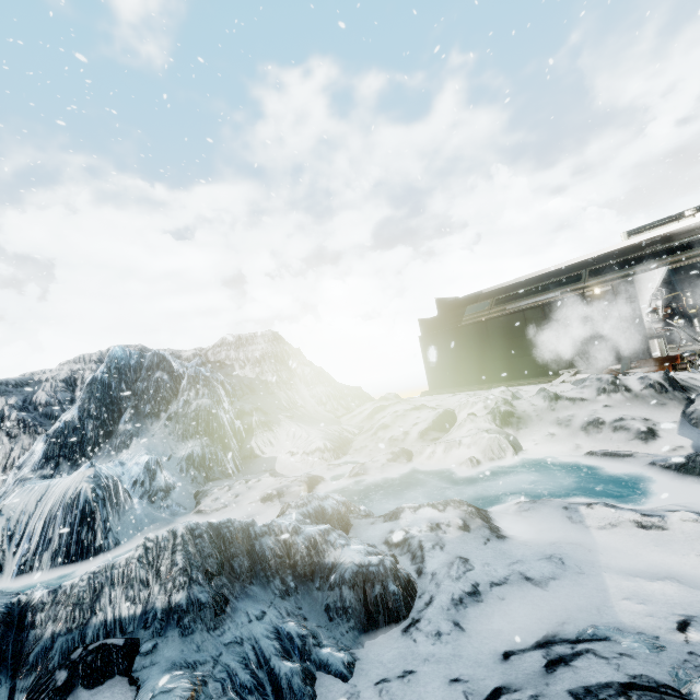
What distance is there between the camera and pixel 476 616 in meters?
3.09

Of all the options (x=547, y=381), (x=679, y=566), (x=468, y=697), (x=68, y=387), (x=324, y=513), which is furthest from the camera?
(x=68, y=387)

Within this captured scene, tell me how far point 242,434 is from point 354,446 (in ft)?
13.5

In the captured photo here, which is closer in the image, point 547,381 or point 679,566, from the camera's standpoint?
point 679,566

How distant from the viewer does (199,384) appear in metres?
13.2

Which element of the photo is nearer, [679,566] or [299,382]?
[679,566]

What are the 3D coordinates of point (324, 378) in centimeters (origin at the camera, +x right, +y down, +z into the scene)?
(-125, 141, 1705)

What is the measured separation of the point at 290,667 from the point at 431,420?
8123 millimetres

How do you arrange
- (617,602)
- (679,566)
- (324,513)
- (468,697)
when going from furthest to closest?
(324,513), (679,566), (617,602), (468,697)

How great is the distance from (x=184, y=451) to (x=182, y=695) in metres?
9.21

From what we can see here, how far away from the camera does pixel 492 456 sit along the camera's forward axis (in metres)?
7.58

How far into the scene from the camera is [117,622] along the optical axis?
8.87 ft

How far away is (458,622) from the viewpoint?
3014 mm

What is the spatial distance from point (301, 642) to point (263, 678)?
1.25 ft

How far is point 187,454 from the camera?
10062mm

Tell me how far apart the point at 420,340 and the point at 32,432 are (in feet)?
51.9

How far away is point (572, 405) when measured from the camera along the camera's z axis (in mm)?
8469

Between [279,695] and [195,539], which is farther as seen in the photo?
[195,539]

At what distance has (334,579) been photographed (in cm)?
343

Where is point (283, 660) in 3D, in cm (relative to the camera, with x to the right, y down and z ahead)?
(-50, 233, 263)

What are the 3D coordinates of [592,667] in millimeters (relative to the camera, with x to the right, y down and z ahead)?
(1534, 2012, 2217)

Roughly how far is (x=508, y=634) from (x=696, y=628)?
1.28 metres

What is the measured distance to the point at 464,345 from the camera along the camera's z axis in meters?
15.6
